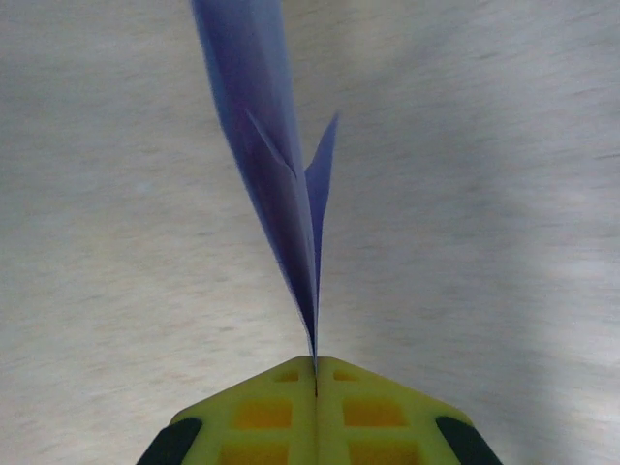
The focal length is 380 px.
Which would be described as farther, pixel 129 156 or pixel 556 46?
pixel 129 156

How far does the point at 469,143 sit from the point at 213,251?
20.1 cm

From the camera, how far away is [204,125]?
0.310 meters

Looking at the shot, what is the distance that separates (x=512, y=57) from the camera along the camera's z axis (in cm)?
25.9

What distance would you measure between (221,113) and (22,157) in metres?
0.203

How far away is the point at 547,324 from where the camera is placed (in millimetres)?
233

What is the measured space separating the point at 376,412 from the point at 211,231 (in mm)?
244

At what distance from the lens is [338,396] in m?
0.071

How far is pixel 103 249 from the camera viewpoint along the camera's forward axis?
0.317 meters

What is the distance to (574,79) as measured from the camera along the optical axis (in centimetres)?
24.7

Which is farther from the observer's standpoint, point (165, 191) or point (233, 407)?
point (165, 191)

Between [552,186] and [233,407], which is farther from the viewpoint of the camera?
[552,186]

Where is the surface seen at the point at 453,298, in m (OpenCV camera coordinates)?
(0.093, 0.041, 0.248)

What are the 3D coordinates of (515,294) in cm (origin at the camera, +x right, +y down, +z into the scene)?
(13.0, 3.7, 23.9)

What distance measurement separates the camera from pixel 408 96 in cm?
27.3

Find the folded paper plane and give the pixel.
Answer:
(276, 185)

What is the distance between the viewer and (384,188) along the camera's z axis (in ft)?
0.880

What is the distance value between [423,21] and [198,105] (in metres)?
0.187
